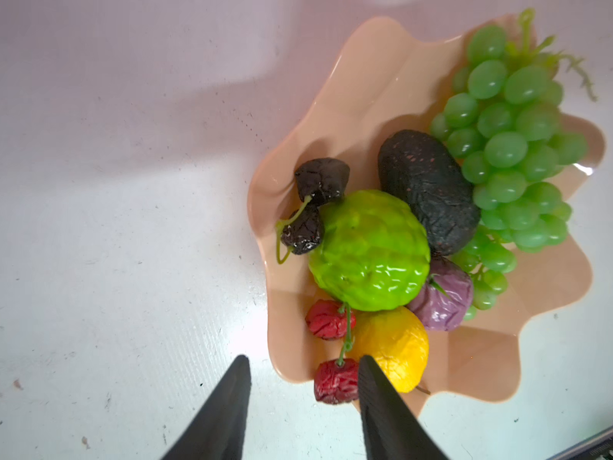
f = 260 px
How wide is the bumpy lime-green ball at [369, 262] from the gripper's point of view? I need it in cm. Just the number.
6.1
The dark avocado at [420, 174] or the bumpy lime-green ball at [369, 262], which one's closer?
bumpy lime-green ball
In the actual world, the dark avocado at [420, 174] is how far from the purple ball at [440, 310]? I need it in cm. Just the number.
8.8
What's the camera depth reading for the yellow fruit? I need it in cm. Just the number.
15.9
